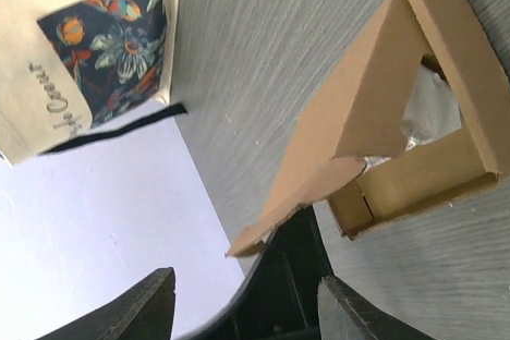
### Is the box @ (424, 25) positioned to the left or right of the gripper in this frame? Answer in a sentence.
The answer is right.

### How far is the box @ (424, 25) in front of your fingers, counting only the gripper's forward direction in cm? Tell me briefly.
Looks like 8.7cm.

